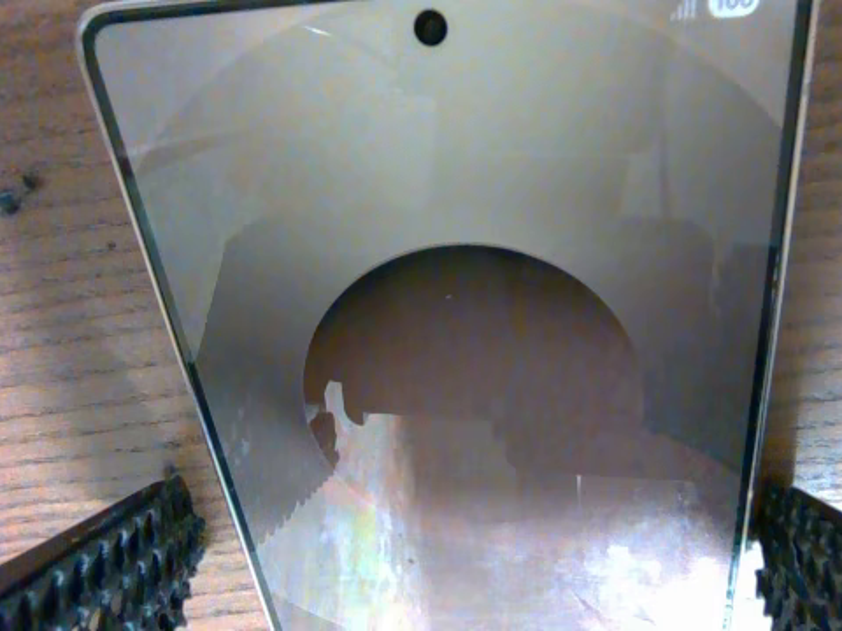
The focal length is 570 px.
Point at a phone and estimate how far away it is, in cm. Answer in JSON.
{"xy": [458, 191], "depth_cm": 6.8}
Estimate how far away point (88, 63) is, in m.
0.066
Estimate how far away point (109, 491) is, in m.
0.095
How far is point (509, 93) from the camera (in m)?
0.063
